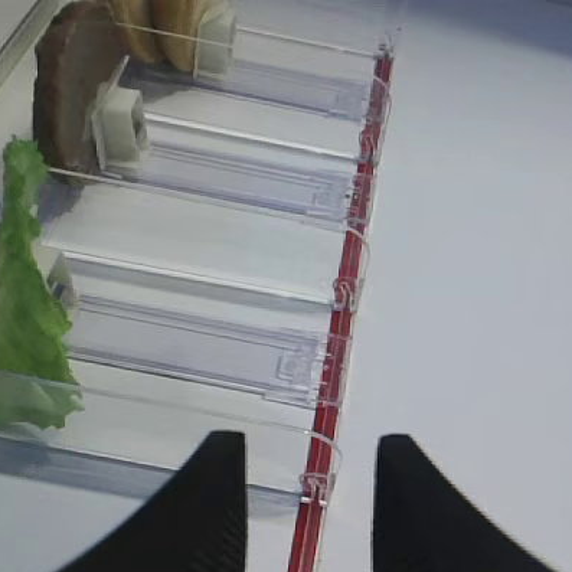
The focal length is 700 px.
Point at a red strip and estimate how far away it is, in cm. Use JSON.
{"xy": [310, 517], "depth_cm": 29.2}
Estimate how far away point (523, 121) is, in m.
0.47
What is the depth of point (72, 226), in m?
0.37
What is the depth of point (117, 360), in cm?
32.6
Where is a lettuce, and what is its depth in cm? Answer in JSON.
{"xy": [22, 327], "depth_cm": 25.8}
